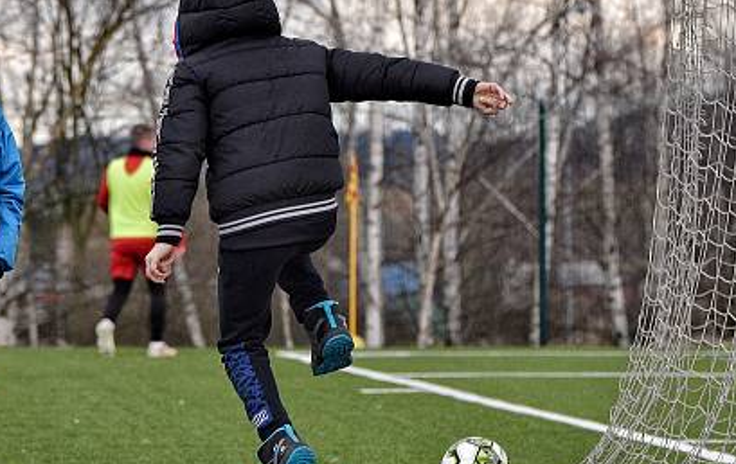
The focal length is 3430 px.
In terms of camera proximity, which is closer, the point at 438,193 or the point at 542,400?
the point at 542,400

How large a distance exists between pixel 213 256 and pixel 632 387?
37.7 meters

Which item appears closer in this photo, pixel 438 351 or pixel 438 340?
pixel 438 351

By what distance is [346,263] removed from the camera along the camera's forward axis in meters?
48.0

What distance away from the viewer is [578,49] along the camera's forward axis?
45.9 meters

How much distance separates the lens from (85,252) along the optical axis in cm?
4464

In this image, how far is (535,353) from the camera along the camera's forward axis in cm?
3009

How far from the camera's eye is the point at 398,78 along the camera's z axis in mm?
10287

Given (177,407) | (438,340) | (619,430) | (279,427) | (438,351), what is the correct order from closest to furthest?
(279,427), (619,430), (177,407), (438,351), (438,340)

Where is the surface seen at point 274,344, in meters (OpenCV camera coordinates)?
(-1.46, 1.76, 53.50)

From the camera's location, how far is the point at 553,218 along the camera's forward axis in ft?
151

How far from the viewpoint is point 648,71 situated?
46.7 m

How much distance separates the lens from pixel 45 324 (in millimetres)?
45570

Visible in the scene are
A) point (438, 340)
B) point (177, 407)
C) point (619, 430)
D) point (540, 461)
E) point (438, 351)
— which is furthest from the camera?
point (438, 340)

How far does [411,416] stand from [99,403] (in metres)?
2.29

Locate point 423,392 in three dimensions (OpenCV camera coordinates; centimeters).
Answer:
(34, 98, 2096)

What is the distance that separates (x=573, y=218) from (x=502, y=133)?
1.52 meters

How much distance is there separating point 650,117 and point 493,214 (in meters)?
2.71

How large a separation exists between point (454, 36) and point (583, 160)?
447 centimetres

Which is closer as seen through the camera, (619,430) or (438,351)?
(619,430)

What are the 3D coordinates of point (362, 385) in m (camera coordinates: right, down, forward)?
(-0.03, 0.99, 22.08)

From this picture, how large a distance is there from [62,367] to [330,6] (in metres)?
17.4

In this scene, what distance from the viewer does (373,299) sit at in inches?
1652
